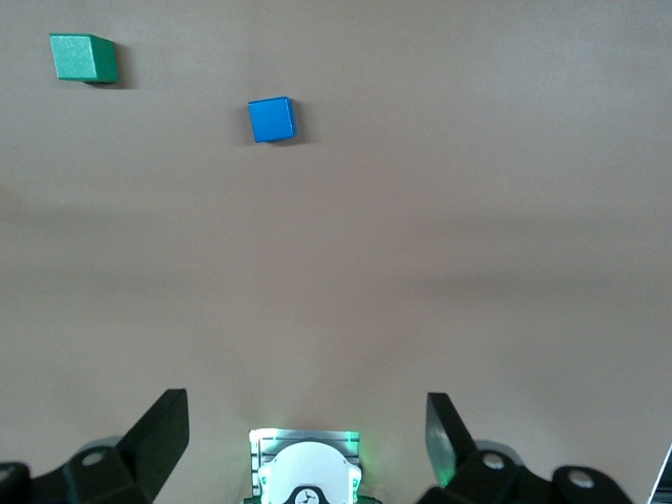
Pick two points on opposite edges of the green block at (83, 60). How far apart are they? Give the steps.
Actual size: about 5.1 cm
Edge pixels: (83, 34), (83, 81)
Size in the image = 81 - 34 = 47 px
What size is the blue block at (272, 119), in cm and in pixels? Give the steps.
Actual size: about 5.3 cm
Edge pixels: (251, 123), (293, 116)
Size in the image = sqrt((293 - 251)^2 + (123 - 116)^2) = 43 px
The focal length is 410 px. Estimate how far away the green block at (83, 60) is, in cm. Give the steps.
Depth = focal length * actual size / size in the image = 410 * 5.1 / 47 = 44.5 cm
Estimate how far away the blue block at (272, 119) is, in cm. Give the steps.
Depth = focal length * actual size / size in the image = 410 * 5.3 / 43 = 50.5 cm
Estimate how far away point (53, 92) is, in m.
0.53
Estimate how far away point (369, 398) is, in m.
0.69
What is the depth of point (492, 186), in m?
0.58
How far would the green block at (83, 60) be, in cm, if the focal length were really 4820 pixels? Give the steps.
Depth = focal length * actual size / size in the image = 4820 * 5.1 / 47 = 523.0 cm
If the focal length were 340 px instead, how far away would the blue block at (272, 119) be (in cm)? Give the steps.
Depth = focal length * actual size / size in the image = 340 * 5.3 / 43 = 41.9 cm
